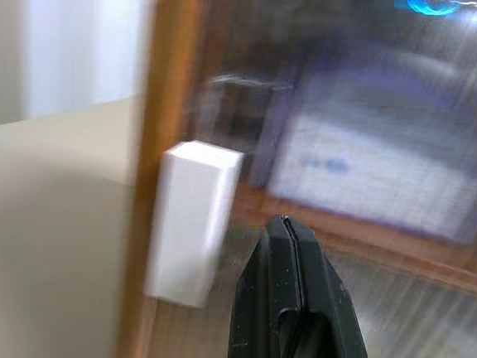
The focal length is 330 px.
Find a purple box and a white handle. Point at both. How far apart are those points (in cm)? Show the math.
Purple box: at (385, 165), depth ≈ 11.5 cm
White handle: at (191, 220), depth ≈ 9.9 cm
Offset in the image plane ≈ 6.7 cm
Depth offset = 11.5 - 9.9 = 1.6 cm
Distance = √(offset in the image plane² + depth offset²) = √(6.7² + 1.6²) = 6.9 cm
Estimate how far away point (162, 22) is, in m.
0.088
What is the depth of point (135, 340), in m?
0.125
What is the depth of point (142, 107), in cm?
9.7
